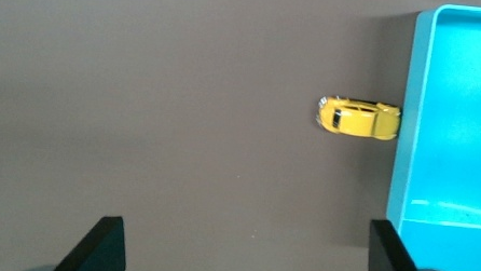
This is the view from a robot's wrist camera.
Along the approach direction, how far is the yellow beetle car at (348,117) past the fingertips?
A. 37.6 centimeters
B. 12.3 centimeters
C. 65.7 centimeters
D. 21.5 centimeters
A
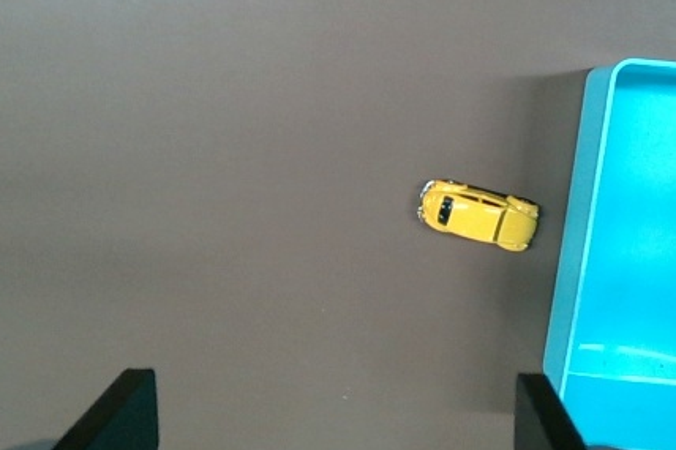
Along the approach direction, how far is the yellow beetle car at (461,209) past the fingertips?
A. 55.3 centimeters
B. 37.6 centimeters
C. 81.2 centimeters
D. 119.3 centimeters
B
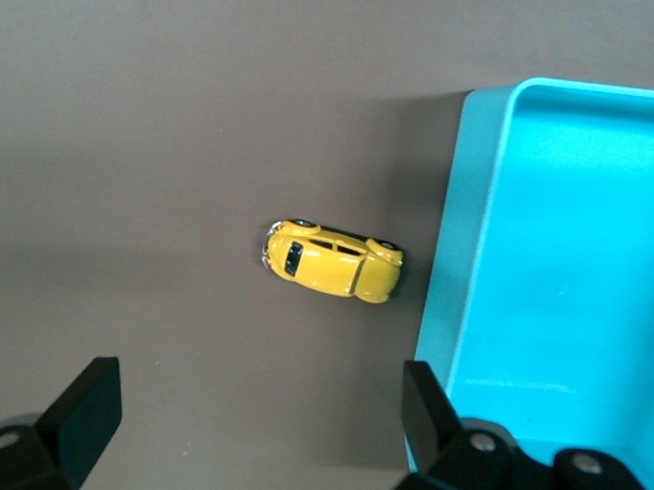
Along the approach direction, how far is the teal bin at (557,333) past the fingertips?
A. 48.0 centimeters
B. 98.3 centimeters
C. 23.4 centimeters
C
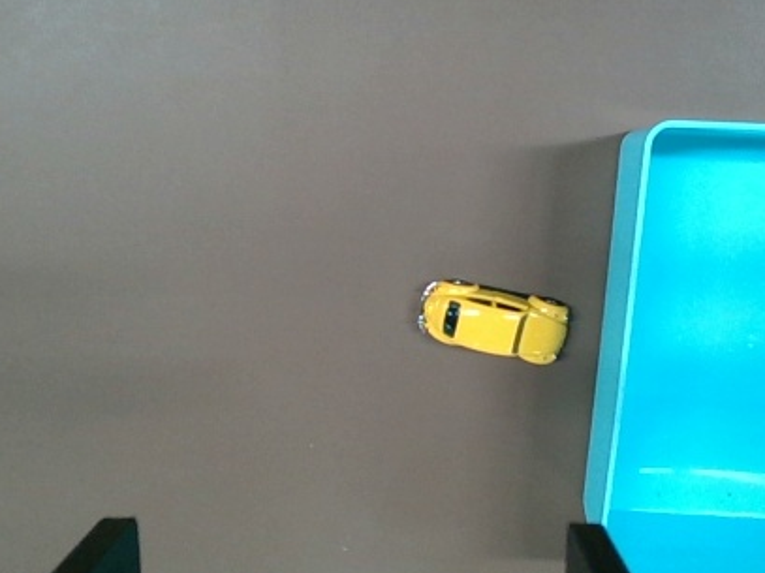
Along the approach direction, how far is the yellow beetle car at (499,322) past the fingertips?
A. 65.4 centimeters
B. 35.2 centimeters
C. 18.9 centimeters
B
